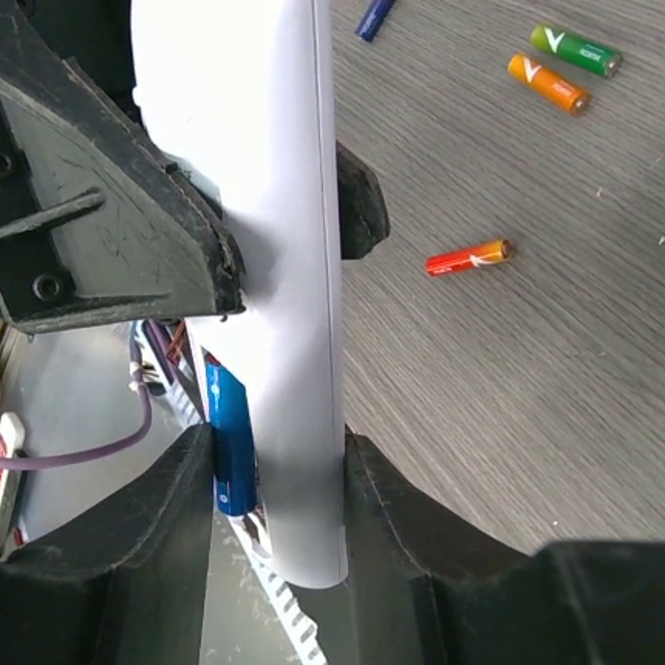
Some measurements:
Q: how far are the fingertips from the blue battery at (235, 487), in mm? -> Looks like 17 millimetres.
